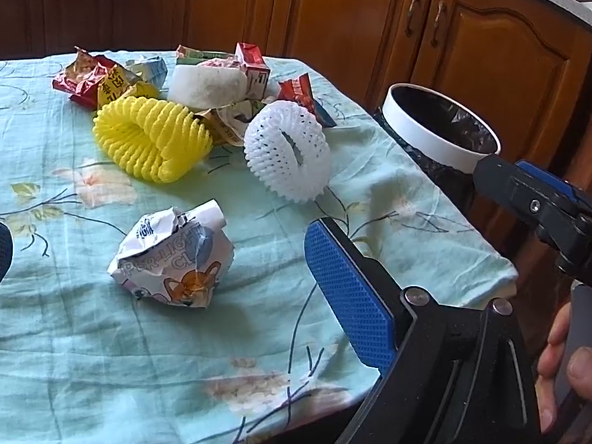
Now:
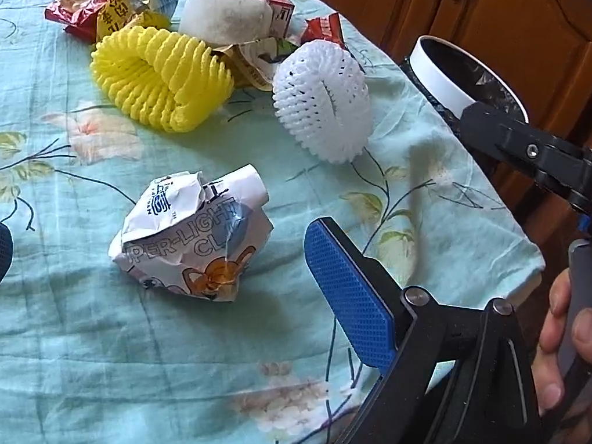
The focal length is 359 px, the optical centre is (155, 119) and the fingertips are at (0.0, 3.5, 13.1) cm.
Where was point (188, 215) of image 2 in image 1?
[166, 237]
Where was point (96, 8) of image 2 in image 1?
[96, 80]
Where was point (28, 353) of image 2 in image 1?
[42, 349]
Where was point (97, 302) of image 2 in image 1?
[98, 308]
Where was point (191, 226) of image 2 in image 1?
[169, 246]
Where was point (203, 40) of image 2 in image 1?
[186, 106]
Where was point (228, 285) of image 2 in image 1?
[200, 292]
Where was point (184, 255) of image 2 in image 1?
[164, 268]
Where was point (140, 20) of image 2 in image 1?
[133, 91]
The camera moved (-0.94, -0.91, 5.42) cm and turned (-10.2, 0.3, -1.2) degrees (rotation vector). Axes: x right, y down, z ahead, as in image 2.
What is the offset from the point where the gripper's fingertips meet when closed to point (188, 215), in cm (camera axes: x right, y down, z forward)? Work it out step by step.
Same point in image 1: (166, 237)
Lens distortion: small
Without the rotation = (166, 237) rotated by (10.2, -0.3, 1.2) degrees = (162, 170)
Disparity in y = 170 - 215 = -45 px
Pixels from centre = 170 - 119 = 51 px
Depth = (focal length × move down - pixels from centre × move ahead) / disparity = (359 × (-0.91) - 51 × 5.42) / (-45) = (-326.69 - 276.42) / (-45) = -603.11 / (-45) = 13.4 cm
Right of the camera = (x - centre x) × depth / focal length = (188 - 155) × 13.4 / 359 = 1.2 cm
Down from the camera = (y - centre y) × depth / focal length = (215 - 119) × 13.4 / 359 = 3.6 cm
Offset = (right, down, depth) - fingertips = (1.2, 3.6, 13.4) - (0.0, 3.5, 13.1) = (1.2, 0.1, 0.3) cm
Between the fingers? yes
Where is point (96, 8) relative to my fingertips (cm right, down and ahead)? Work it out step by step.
Same point in image 1: (96, 80)
Lens distortion: small
Without the rotation = (96, 80) rotated by (10.2, -0.3, 1.2) degrees = (93, 12)
Disparity in y = 12 - 8 = 4 px, too small to triangulate
Depth ≈ 31.7 cm
Right of the camera ≈ -5.4 cm
Down from the camera ≈ -10.2 cm
Offset = (right, down, depth) - fingertips = (-5.4, -10.2, 31.7) - (0.0, 3.5, 13.1) = (-5.4, -13.7, 18.6) cm
Between the fingers? no
